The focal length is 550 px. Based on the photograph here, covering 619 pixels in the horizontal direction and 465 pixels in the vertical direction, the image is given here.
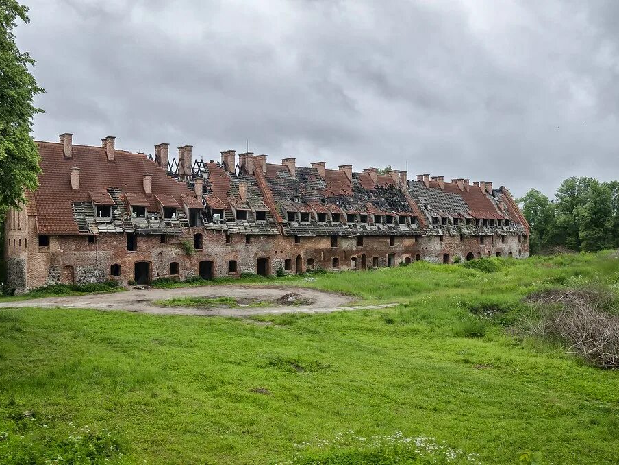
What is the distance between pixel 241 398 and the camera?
14.0 m

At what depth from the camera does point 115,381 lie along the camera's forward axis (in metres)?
14.6

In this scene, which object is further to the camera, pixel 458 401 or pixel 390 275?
pixel 390 275

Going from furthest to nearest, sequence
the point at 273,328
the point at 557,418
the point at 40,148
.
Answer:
the point at 40,148
the point at 273,328
the point at 557,418

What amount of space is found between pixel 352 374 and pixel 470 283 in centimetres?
2521

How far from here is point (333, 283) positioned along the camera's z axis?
39.4m

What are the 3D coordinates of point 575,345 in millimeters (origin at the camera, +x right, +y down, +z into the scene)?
(9455, 4006, 19763)

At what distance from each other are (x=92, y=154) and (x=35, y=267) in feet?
34.4

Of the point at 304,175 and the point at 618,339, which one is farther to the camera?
the point at 304,175

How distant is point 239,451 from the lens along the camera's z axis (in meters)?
11.1

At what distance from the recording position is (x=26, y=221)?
3603 cm

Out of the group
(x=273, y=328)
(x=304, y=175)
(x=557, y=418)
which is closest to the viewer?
(x=557, y=418)

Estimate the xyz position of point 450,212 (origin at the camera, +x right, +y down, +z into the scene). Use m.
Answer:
(16.48, -2.36, 64.47)

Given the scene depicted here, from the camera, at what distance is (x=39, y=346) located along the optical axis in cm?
1833

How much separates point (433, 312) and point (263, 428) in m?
15.5

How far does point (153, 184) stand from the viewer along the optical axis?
42.8m

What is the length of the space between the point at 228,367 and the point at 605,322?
45.3 ft

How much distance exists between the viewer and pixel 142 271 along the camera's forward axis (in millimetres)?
41087

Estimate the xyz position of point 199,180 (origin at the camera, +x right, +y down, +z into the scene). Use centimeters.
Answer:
(-901, -424, 4480)

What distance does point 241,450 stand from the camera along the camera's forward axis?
36.6 ft

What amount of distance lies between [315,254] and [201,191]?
11943 millimetres

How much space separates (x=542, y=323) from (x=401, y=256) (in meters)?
35.0

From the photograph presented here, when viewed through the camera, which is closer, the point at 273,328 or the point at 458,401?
the point at 458,401
